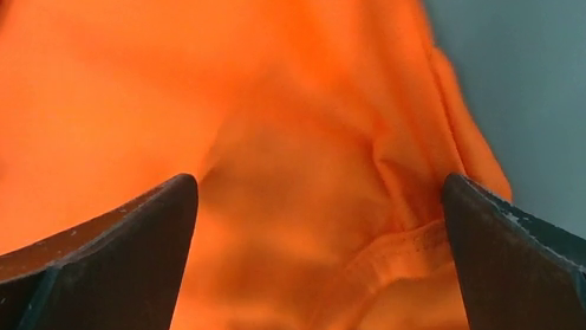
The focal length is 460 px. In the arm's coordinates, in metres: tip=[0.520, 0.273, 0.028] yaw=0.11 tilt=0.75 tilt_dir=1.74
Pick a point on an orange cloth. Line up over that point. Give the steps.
Orange cloth: pixel (180, 2)
Spot straight below the gripper: (319, 185)
Error right in the image ≈ -0.043 m
Error up in the image ≈ 0.057 m
Image right, in the arm's axes = (cos(yaw), sin(yaw)) = (cos(0.11), sin(0.11)) = (0.994, 0.110)
Image up, in the arm's axes = (-sin(yaw), cos(yaw)) = (-0.110, 0.994)
Move = error right × image right + error up × image up = -0.043 × (0.994, 0.110) + 0.057 × (-0.110, 0.994) = (-0.049, 0.052) m
New position = tip + move = (0.520, 0.273) + (-0.049, 0.052) = (0.471, 0.325) m
Length of the move = √((-0.049)² + 0.052²) = 0.071 m
Lined up before moving (within 0.02 m)? 0.071 ≥ 0.02, so no
